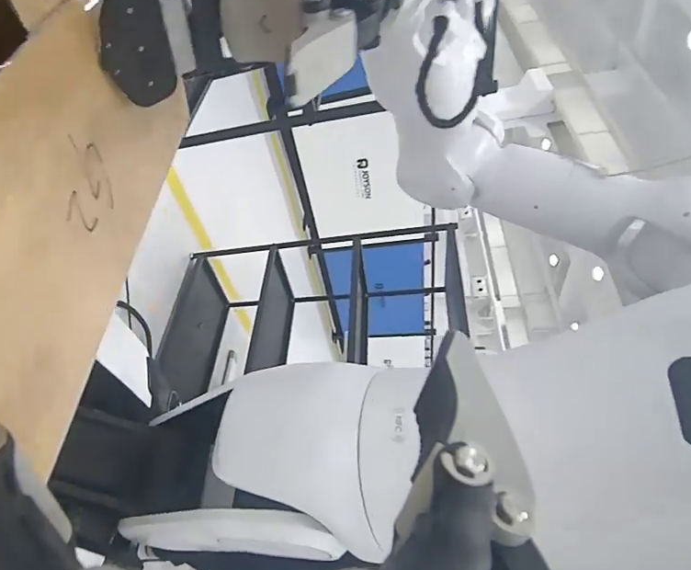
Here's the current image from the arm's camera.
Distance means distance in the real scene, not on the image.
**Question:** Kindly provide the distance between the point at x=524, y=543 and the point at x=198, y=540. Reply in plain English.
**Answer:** ~0.616m

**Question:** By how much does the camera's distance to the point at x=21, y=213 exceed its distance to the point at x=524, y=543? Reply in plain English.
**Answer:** Roughly 0.065m.

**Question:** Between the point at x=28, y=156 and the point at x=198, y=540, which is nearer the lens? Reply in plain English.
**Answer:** The point at x=28, y=156, I think.

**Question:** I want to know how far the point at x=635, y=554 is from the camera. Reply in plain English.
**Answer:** Estimated at 0.341m.

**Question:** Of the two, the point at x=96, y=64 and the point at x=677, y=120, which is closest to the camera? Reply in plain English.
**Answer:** The point at x=96, y=64 is nearer the lens.

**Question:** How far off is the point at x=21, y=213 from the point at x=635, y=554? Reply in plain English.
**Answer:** Best guess: 0.442m.

